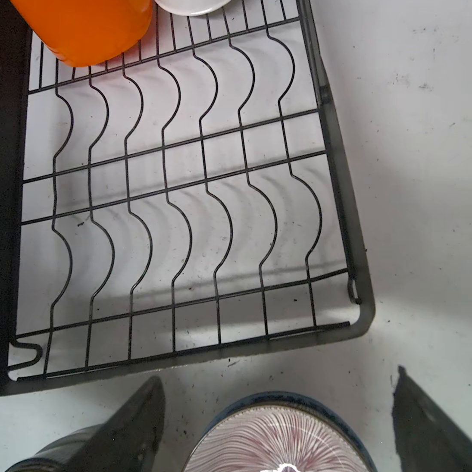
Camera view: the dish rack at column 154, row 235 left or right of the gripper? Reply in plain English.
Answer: Left.
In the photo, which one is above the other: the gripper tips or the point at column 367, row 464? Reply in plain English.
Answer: The gripper tips appear above the point at column 367, row 464 in the photo.
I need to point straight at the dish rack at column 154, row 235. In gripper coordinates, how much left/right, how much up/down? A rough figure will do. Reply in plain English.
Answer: Move the gripper 0.10 m left and 0.03 m down.
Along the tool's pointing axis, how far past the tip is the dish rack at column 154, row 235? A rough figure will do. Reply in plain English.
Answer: Around 0.16 m forward.
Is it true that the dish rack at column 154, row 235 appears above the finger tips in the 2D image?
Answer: Yes.
